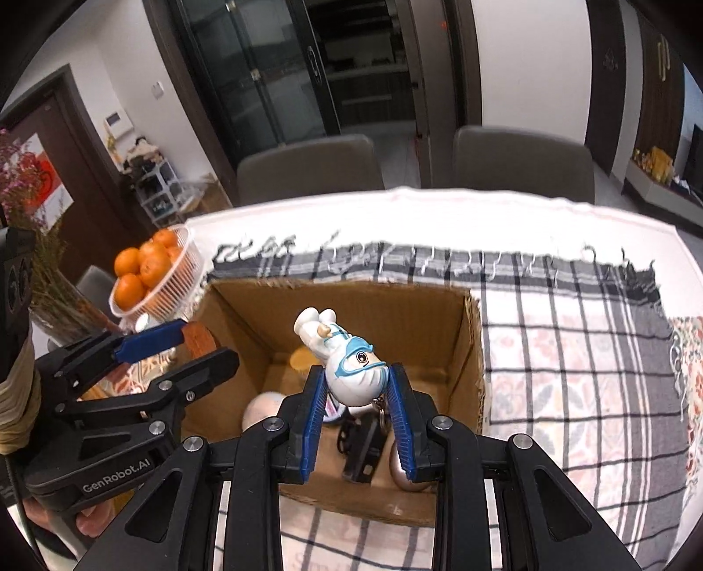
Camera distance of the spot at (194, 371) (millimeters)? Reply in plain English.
In camera coordinates, the spot at (194, 371) has a depth of 113 millimetres.
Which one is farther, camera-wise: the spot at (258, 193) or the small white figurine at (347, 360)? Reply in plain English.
Checking the spot at (258, 193) against the small white figurine at (347, 360), the farther from the camera turns out to be the spot at (258, 193).
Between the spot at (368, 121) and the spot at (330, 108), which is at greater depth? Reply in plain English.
Of the spot at (368, 121) and the spot at (330, 108), the one farther from the camera is the spot at (368, 121).
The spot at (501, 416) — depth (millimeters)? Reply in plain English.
The camera sees the spot at (501, 416) at a depth of 243 millimetres.
